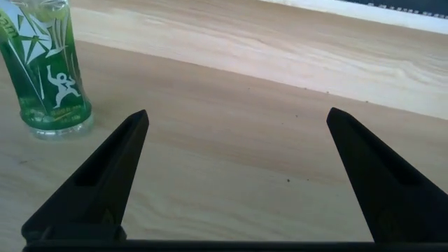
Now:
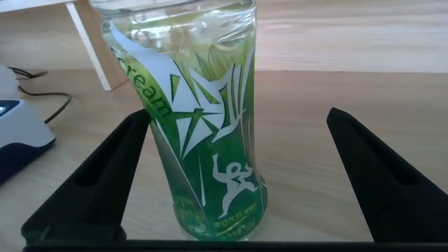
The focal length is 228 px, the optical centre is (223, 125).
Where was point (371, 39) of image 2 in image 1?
[212, 47]
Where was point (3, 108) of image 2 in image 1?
out of view
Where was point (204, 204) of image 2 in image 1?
[42, 98]
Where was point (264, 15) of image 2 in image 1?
[146, 11]
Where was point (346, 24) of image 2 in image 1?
[198, 33]
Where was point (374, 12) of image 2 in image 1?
[213, 30]
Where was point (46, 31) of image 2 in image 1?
out of view
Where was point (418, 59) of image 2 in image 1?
[238, 66]
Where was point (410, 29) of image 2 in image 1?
[232, 45]
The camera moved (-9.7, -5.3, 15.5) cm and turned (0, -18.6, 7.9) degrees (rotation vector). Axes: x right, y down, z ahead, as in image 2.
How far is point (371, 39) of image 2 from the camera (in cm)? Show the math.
Match in image 1: (212, 47)
Lens distortion: small
Without the rotation = (212, 47) rotated by (0, 18.6, -7.9) degrees = (276, 42)
Shift in x = 276 - 371 = -95 px
Pixels from centre = 276 - 223 = 53 px
Depth = (focal length × move right - pixels from centre × move ahead) / shift = (228 × (-9.7) - 53 × 15.5) / (-95) = (-2211.6 - 821.5) / (-95) = -3033.1 / (-95) = 31.9 cm
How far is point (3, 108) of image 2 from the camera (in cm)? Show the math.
Match in image 1: out of view, so can't triangulate
Depth ≈ 28.0 cm
